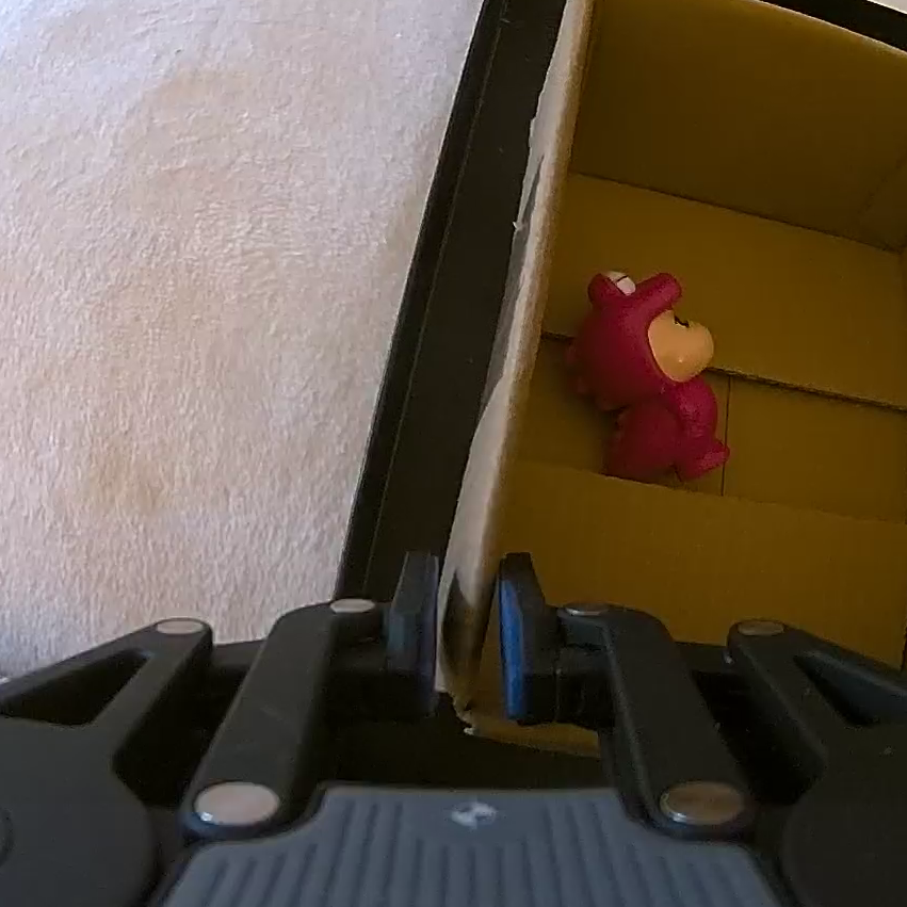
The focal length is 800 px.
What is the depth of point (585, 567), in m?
0.210
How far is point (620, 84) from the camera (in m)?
0.222
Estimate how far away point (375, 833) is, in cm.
5.4
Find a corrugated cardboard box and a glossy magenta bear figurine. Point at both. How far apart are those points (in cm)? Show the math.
Corrugated cardboard box: at (852, 210), depth ~ 24.4 cm
Glossy magenta bear figurine: at (638, 359), depth ~ 21.2 cm
Difference across the image ~ 9.9 cm
Depth difference = 24.4 - 21.2 = 3.2 cm
Straight-line distance = sqrt(difference across the image**2 + depth difference**2) = sqrt(9.9**2 + 3.2**2) = 10.4 cm
